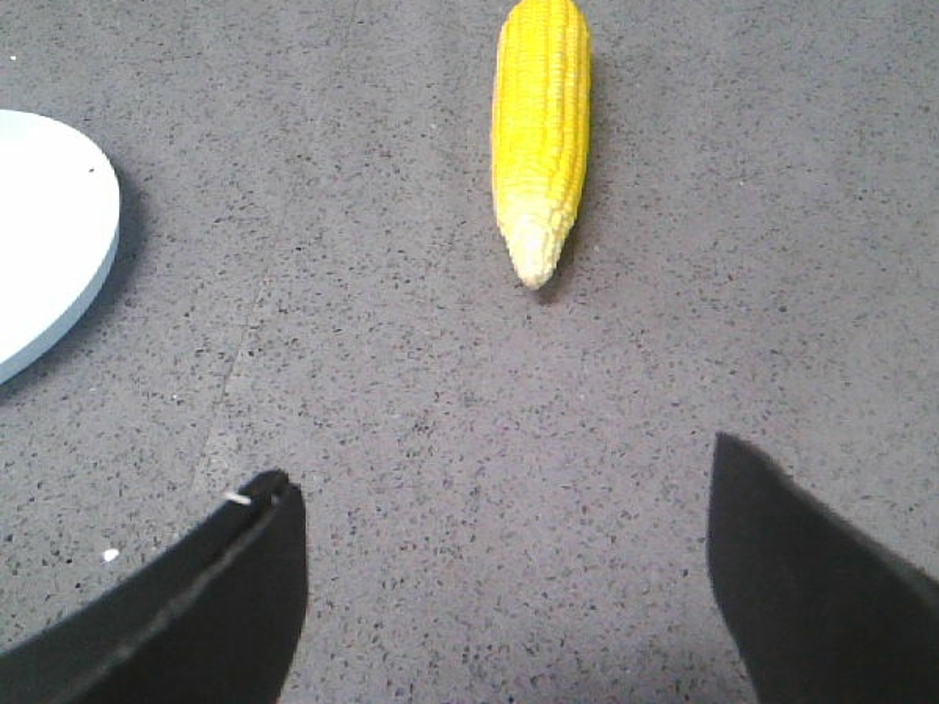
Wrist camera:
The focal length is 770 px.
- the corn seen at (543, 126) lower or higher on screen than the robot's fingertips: Higher
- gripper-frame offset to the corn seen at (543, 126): 16 mm right / 25 mm up / 264 mm forward
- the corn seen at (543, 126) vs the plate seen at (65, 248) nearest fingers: The corn
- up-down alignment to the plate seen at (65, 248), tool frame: 29 mm down
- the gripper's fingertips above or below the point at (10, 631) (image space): Above
